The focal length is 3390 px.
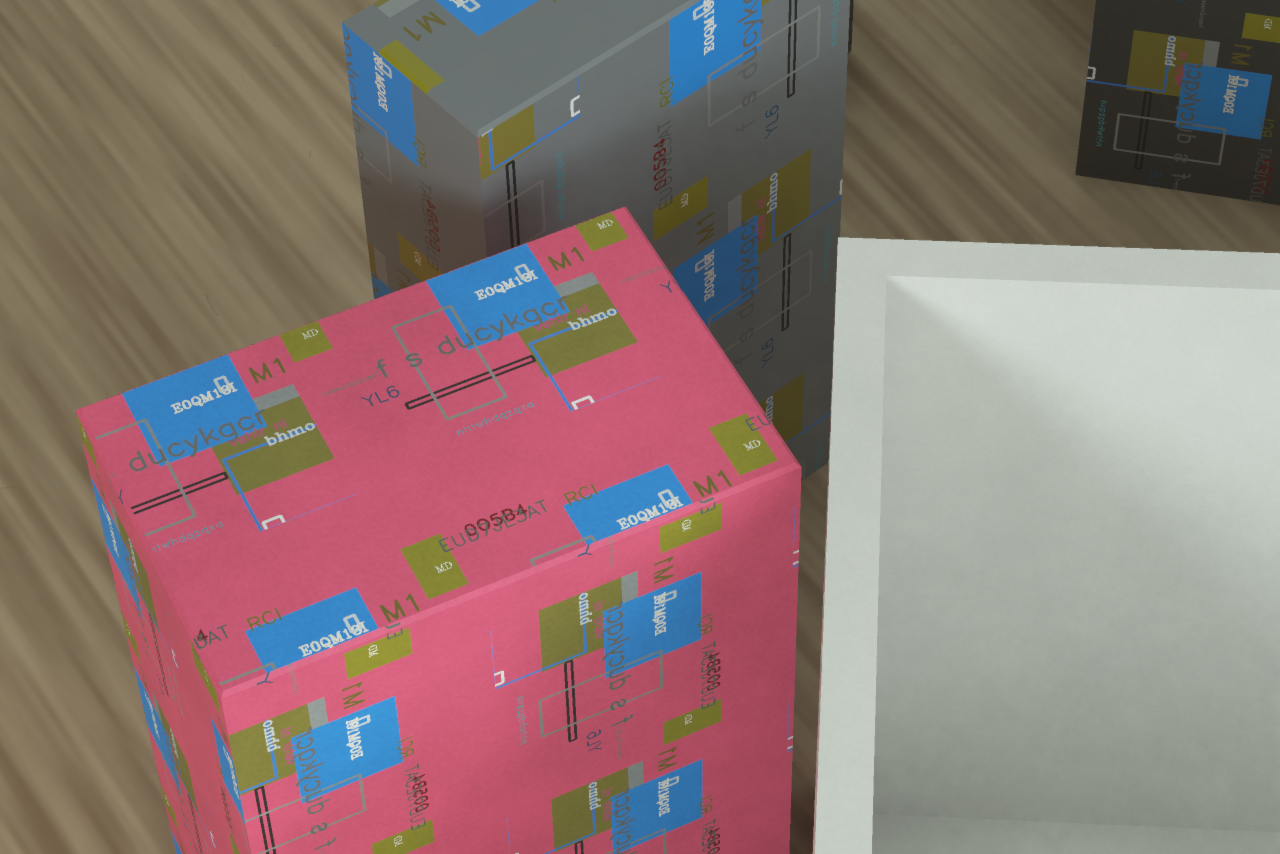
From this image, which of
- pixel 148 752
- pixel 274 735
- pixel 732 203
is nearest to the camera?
pixel 274 735

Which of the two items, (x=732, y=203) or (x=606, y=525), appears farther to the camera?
(x=732, y=203)

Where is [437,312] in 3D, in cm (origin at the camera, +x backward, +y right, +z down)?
(-58.3, -3.5, -2.0)

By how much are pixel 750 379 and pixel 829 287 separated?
1.01 inches

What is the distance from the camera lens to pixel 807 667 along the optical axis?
734mm

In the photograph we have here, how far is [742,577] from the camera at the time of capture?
22.71 inches

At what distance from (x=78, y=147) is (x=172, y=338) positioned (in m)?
0.07

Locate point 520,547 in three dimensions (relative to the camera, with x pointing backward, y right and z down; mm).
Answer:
(-551, -19, 20)

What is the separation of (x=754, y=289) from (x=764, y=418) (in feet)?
0.45

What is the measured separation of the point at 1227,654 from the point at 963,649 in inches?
2.00

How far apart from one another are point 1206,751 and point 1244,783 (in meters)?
0.01

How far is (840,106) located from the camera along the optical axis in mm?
680

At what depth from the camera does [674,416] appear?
0.57 meters

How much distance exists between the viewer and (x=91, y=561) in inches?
29.73

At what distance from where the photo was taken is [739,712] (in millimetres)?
608

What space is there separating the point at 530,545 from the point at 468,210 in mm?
94

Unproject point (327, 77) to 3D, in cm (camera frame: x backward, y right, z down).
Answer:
(-85.1, -7.8, -8.8)

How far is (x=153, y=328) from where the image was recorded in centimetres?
79.9

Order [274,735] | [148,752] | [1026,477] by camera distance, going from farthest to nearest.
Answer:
[148,752] → [1026,477] → [274,735]

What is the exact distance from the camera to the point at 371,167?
0.65 m

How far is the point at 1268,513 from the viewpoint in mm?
620

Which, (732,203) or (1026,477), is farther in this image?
(732,203)
